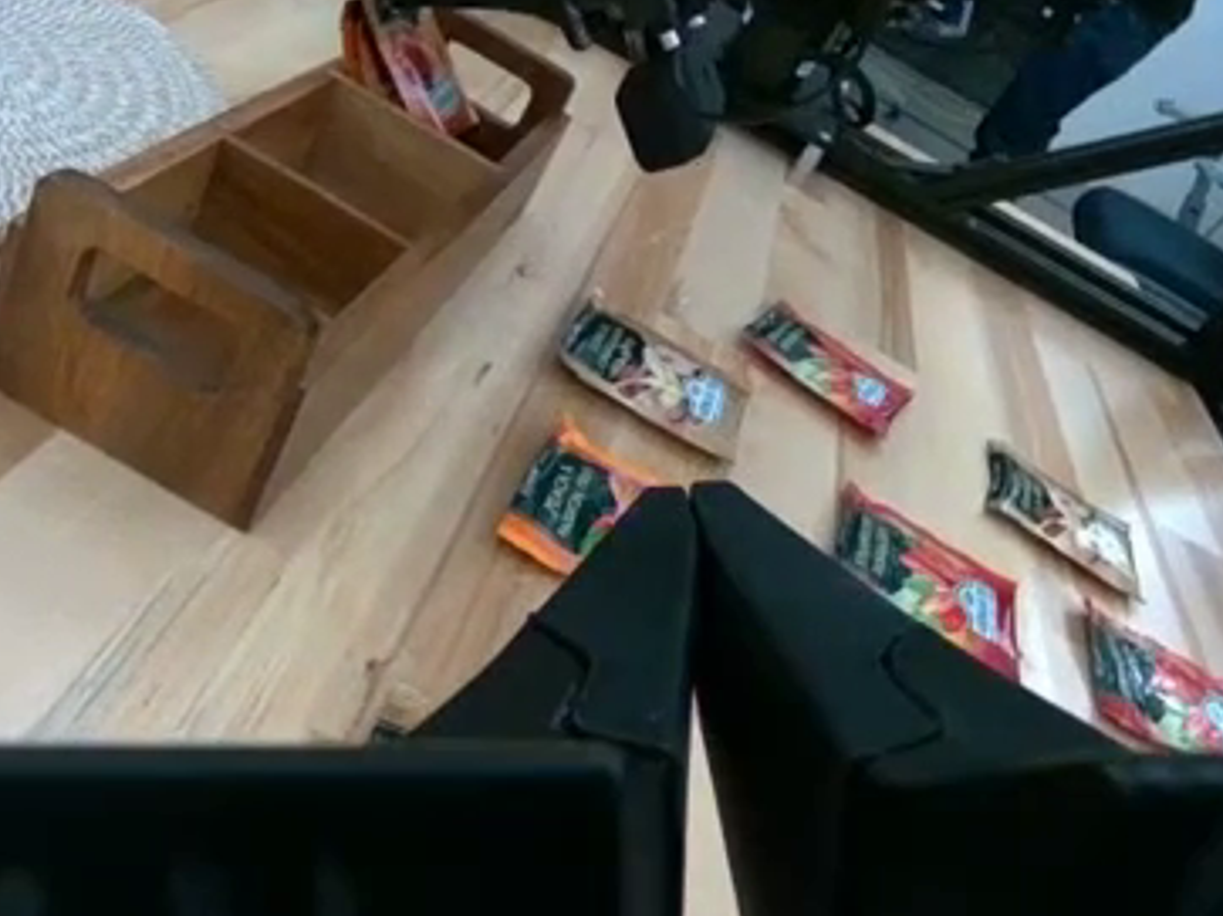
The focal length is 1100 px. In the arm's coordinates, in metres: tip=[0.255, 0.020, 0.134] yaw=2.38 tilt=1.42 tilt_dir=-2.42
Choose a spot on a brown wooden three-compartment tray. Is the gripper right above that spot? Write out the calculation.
Brown wooden three-compartment tray: pixel (231, 275)
Where the gripper would land: below the image
Error right in the image ≈ -0.064 m
Error up in the image ≈ 0.134 m
Image right, in the arm's axes = (cos(yaw), sin(yaw)) = (cos(2.38), sin(2.38)) = (-0.724, 0.690)
Image up, in the arm's axes = (-sin(yaw), cos(yaw)) = (-0.690, -0.724)
Move = error right · image right + error up · image up = -0.064 · (-0.724, 0.690) + 0.134 · (-0.690, -0.724) = (-0.046, -0.141) m
Goal = tip + move = (0.255, 0.020) + (-0.046, -0.141) = (0.209, -0.121) m
Distance to move = √((-0.046)² + (-0.141)²) = 0.148 m
Lined up (within 0.02 m)? 0.148 ≥ 0.02, so no
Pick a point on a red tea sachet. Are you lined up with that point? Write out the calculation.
Red tea sachet: pixel (937, 586)
Where the gripper would land: below the image
Error right in the image ≈ 0.192 m
Error up in the image ≈ 0.213 m
Image right, in the arm's axes = (cos(yaw), sin(yaw)) = (cos(2.38), sin(2.38)) = (-0.724, 0.690)
Image up, in the arm's axes = (-sin(yaw), cos(yaw)) = (-0.690, -0.724)
Move = error right · image right + error up · image up = 0.192 · (-0.724, 0.690) + 0.213 · (-0.690, -0.724) = (-0.286, -0.022) m
Goal = tip + move = (0.255, 0.020) + (-0.286, -0.022) = (-0.031, -0.002) m
Distance to move = √((-0.286)² + (-0.022)²) = 0.287 m
Lined up (within 0.02 m)? 0.287 ≥ 0.02, so no
